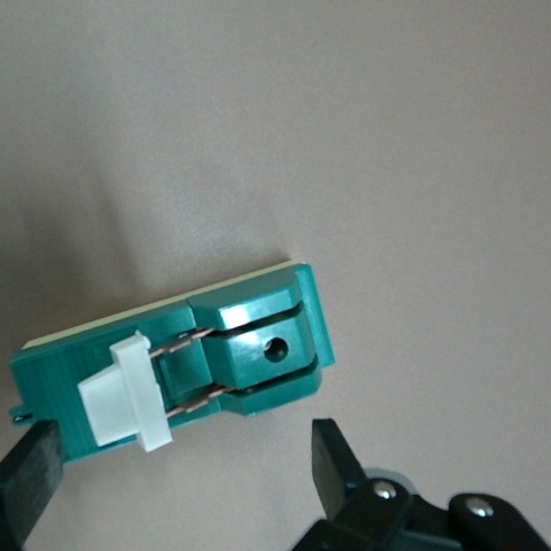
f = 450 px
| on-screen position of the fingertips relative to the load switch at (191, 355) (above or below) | below |
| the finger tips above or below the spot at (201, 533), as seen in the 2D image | above |
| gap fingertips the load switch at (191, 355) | 3.1 cm |
